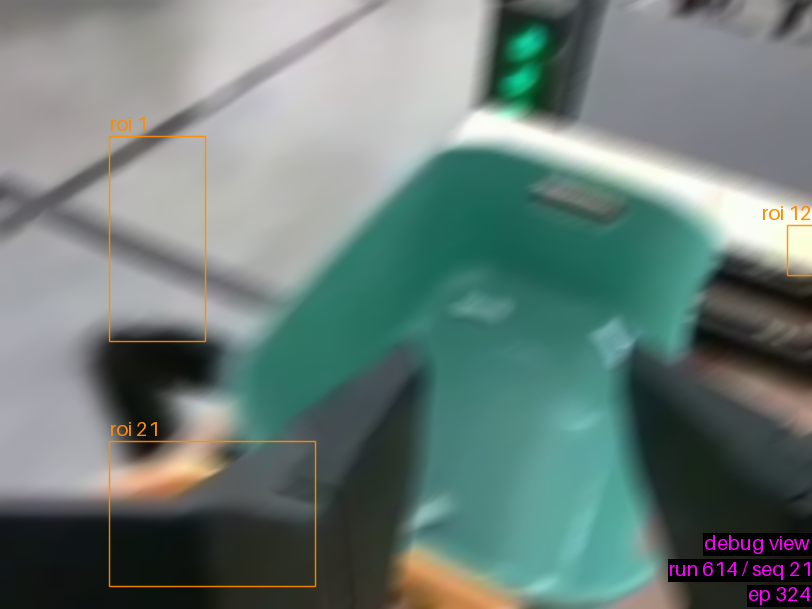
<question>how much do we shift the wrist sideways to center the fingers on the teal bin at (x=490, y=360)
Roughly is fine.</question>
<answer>left by 3 millimeters</answer>
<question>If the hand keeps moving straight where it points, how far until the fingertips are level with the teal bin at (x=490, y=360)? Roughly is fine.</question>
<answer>177 millimeters</answer>
